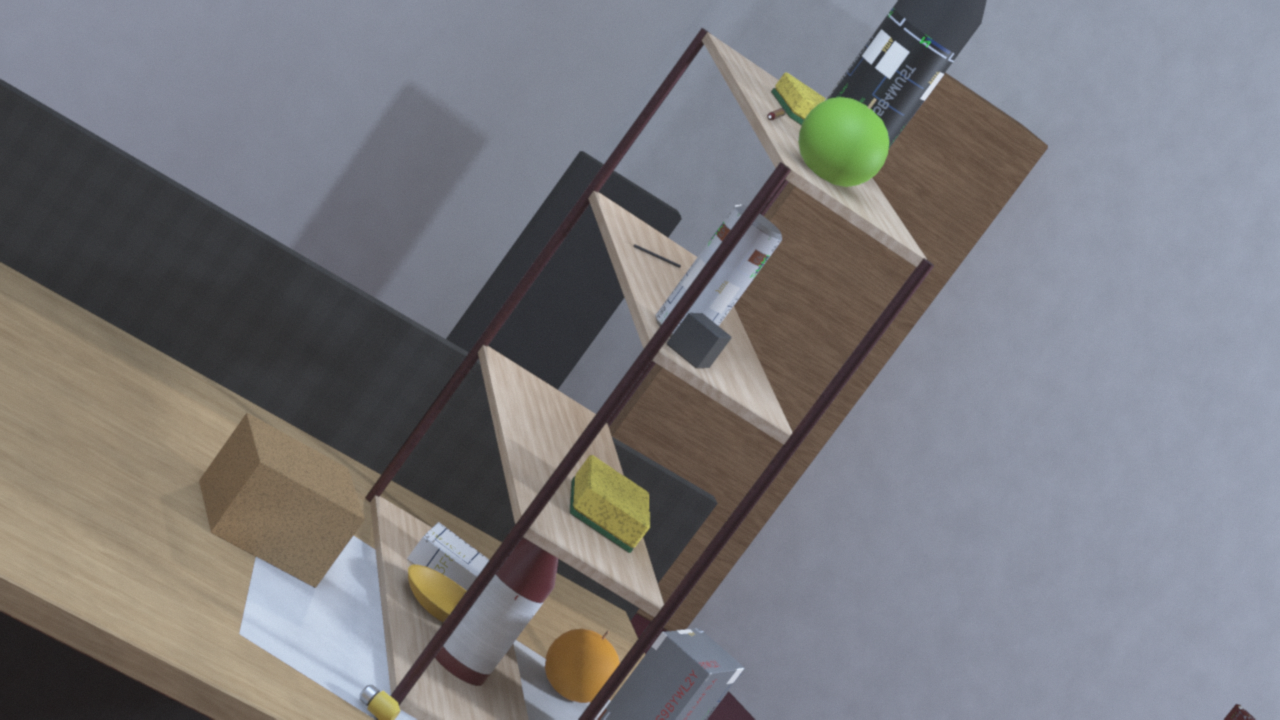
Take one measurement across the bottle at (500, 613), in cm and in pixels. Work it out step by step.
Real span ~ 15.1 cm
Edges: (455, 676), (546, 551)
Apparent span = sqrt((546 - 455)**2 + (676 - 551)**2) = 155 px
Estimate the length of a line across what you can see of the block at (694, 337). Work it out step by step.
Real span ~ 4.3 cm
Edges: (679, 325), (717, 355)
Apparent span = sqrt((717 - 679)**2 + (355 - 325)**2) = 48 px
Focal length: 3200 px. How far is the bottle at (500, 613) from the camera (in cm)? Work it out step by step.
Distance from the camera = focal length * real span / apparent span = 3200 * 15.1 / 155 = 311.7 cm
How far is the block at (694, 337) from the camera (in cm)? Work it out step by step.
Distance from the camera = focal length * real span / apparent span = 3200 * 4.3 / 48 = 286.7 cm
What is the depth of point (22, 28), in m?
5.78
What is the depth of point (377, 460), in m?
3.50
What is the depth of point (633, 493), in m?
3.08
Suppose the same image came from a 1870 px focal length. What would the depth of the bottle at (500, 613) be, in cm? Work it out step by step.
Distance from the camera = focal length * real span / apparent span = 1870 * 15.1 / 155 = 182.2 cm
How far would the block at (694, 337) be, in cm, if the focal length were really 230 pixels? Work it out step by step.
Distance from the camera = focal length * real span / apparent span = 230 * 4.3 / 48 = 20.6 cm
